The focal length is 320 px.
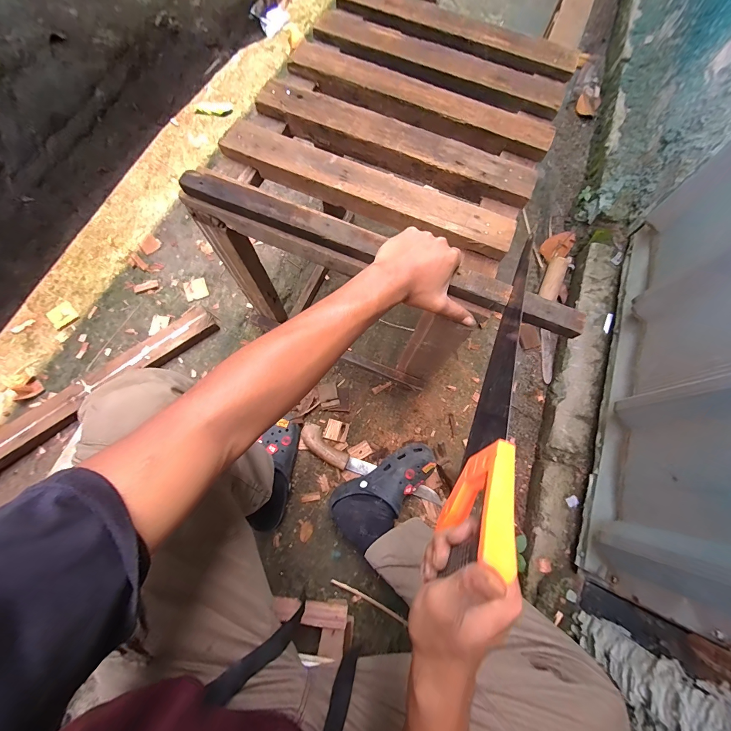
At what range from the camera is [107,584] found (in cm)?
16.9

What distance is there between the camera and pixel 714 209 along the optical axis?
620 millimetres

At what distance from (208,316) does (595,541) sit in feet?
3.235

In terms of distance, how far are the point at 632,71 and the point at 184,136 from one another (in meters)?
1.506

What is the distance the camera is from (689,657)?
423mm

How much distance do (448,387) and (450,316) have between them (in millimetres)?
459

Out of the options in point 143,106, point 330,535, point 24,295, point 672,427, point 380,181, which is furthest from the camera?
point 143,106

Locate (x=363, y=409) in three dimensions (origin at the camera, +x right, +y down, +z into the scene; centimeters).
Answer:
(-0.5, 11.1, 81.3)

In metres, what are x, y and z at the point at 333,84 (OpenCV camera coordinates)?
(-0.055, -0.484, 0.553)

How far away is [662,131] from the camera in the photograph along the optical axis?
0.899 m

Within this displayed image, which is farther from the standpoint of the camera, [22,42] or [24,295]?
[22,42]

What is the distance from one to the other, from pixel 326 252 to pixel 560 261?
794 mm

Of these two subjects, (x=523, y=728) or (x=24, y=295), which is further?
(x=24, y=295)

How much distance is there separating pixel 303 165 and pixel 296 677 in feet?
2.233

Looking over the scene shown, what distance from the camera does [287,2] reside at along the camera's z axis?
1248 millimetres

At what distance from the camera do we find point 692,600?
17.02 inches

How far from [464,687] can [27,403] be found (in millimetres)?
1047

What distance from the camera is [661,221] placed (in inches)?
29.23

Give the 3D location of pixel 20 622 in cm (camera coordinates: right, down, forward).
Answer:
(-15.0, 11.2, 13.9)

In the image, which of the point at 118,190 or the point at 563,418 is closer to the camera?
the point at 563,418

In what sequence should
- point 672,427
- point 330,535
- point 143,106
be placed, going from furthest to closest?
point 143,106 → point 330,535 → point 672,427

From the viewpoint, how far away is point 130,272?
2.908 ft

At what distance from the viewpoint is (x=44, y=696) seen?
14.4 centimetres
